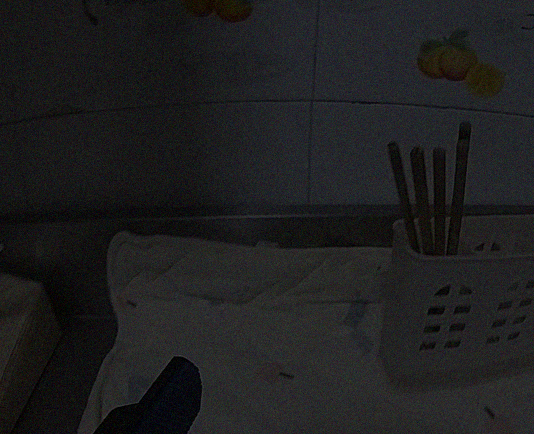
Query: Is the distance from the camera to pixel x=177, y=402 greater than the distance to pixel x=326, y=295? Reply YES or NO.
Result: NO.
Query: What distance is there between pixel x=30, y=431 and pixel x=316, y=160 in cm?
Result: 38.9 cm.
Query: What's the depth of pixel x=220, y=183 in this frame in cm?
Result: 44.3 cm.
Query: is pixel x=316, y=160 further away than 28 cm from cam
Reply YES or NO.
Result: YES.
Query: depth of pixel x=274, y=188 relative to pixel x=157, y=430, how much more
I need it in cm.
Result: 35.5 cm.
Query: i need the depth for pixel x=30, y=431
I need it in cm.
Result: 32.1 cm.
